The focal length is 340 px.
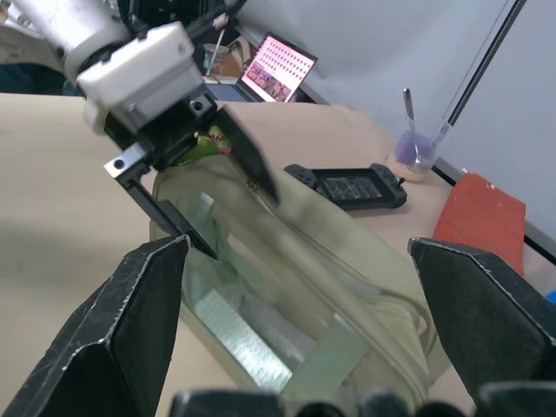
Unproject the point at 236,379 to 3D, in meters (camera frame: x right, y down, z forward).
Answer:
(-0.031, 0.138, 0.279)

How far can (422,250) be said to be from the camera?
99 mm

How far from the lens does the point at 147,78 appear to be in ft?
0.518

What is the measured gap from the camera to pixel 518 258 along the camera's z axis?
48.3 centimetres

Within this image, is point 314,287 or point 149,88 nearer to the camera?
point 149,88

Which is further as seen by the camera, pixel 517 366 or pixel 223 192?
pixel 223 192

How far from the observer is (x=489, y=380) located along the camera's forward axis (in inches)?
2.74

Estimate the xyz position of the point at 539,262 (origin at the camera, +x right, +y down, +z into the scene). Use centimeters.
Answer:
(42.5, 8.5, 54.9)

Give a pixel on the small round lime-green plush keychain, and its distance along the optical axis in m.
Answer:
(208, 141), 0.225 m

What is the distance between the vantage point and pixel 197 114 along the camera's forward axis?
200 mm

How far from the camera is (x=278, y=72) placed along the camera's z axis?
1.107 m

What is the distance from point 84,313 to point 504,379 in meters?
0.080

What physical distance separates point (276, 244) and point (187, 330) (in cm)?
15.2

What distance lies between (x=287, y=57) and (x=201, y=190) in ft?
3.230

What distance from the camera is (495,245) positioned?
49.5cm

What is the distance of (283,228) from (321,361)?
0.083m

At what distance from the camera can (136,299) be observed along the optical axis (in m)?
0.065

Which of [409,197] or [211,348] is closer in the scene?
[211,348]
